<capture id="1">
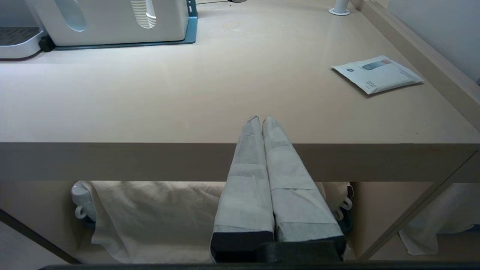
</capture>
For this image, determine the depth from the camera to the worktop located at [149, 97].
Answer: About 394 millimetres
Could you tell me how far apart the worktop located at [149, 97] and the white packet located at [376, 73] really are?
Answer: About 390 millimetres
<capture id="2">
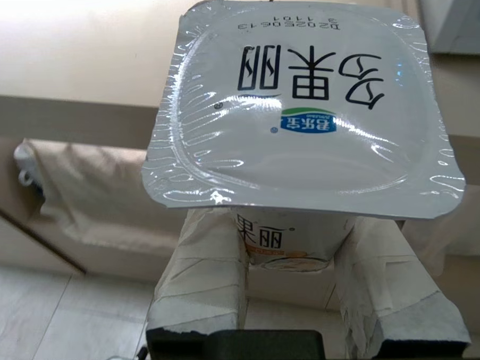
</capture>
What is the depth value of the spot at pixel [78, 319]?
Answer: About 1181 millimetres
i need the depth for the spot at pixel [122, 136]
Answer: About 476 millimetres
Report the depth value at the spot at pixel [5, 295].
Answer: About 1255 millimetres
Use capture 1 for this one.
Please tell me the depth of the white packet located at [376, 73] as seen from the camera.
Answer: About 425 millimetres
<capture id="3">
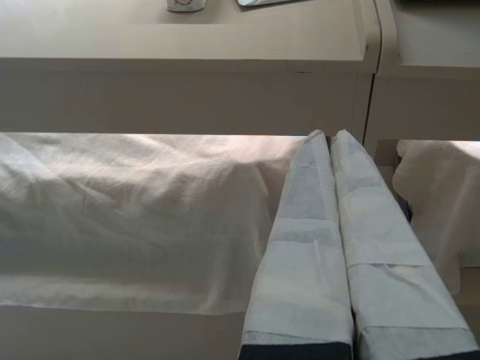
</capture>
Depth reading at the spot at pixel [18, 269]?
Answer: About 873 millimetres
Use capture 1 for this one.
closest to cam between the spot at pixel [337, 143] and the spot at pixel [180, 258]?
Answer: The spot at pixel [337, 143]
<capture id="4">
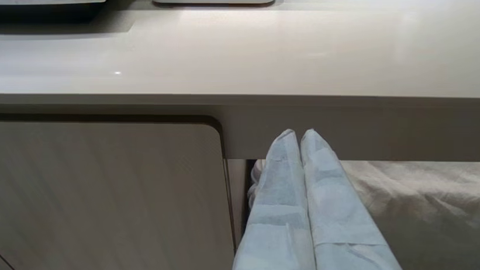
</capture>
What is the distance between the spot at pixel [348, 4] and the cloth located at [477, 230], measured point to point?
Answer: About 493 millimetres
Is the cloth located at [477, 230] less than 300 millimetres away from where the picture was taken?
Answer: Nope
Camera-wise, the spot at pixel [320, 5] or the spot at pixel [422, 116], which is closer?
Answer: The spot at pixel [422, 116]
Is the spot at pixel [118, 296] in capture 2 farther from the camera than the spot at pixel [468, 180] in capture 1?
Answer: Yep
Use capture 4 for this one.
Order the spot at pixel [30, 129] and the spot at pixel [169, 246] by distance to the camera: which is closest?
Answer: The spot at pixel [30, 129]
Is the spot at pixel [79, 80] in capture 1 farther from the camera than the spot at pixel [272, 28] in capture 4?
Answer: Nope
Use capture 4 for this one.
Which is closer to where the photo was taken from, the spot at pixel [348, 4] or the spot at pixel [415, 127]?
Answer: The spot at pixel [415, 127]
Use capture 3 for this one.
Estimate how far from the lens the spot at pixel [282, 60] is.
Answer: About 425 millimetres
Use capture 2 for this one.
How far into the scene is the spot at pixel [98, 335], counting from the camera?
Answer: About 1148 millimetres
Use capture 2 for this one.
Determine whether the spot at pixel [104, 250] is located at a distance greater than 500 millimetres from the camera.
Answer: Yep
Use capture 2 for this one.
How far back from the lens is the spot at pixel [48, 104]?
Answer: About 453 millimetres
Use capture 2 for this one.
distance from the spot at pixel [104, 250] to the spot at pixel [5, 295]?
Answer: About 584 millimetres
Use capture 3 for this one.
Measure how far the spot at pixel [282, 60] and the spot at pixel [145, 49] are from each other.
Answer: About 137 millimetres
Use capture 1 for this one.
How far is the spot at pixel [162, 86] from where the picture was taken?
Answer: About 414 millimetres
